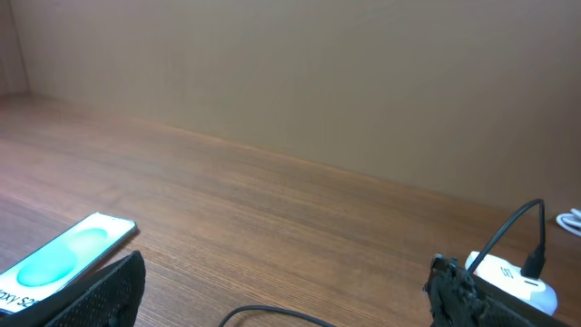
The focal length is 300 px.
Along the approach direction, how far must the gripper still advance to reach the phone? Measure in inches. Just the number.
6.4
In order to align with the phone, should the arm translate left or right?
left
